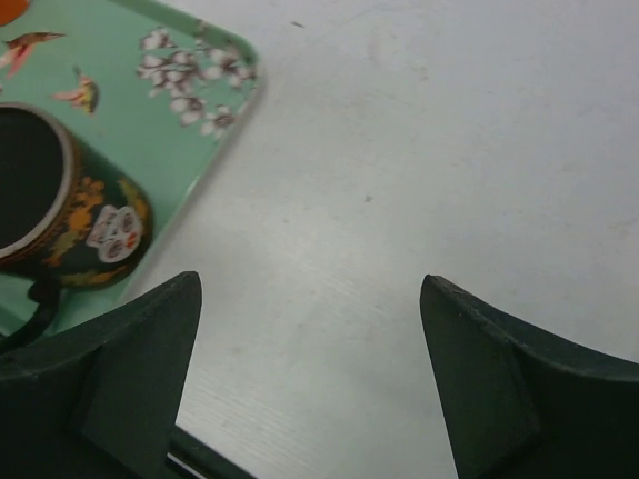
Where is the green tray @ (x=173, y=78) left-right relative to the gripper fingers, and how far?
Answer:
0.128 m left.
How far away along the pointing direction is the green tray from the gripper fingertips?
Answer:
0.277 m.
